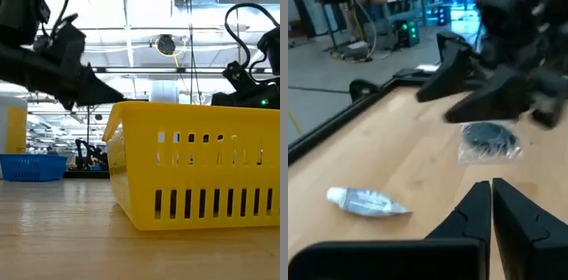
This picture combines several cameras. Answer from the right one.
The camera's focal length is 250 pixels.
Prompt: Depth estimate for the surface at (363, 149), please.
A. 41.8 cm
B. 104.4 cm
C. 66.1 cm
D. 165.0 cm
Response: A.

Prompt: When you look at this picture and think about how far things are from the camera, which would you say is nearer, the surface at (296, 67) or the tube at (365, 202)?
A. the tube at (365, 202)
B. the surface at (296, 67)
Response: A.

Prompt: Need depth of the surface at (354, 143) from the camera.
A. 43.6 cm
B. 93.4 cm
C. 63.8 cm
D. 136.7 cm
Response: A.

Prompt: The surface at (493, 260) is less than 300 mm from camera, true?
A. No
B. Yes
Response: B.

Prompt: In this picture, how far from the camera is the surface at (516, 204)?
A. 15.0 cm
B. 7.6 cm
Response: B.

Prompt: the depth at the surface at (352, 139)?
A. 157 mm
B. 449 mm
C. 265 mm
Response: B.

